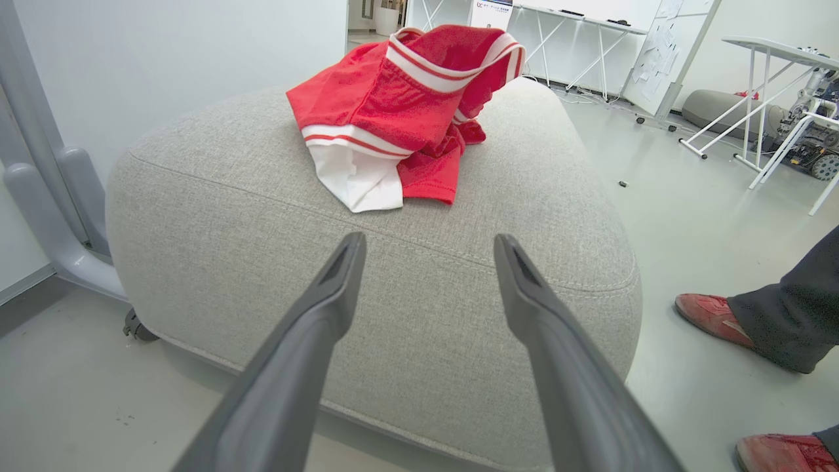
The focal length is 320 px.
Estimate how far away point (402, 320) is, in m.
0.248
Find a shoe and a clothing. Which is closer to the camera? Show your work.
Shoe: at (703, 309), depth ≈ 68.0 cm
Clothing: at (389, 107), depth ≈ 23.7 cm
Comparison: 23.7 < 68.0
Closer: clothing
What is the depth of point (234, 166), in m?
0.281
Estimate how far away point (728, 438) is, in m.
0.484
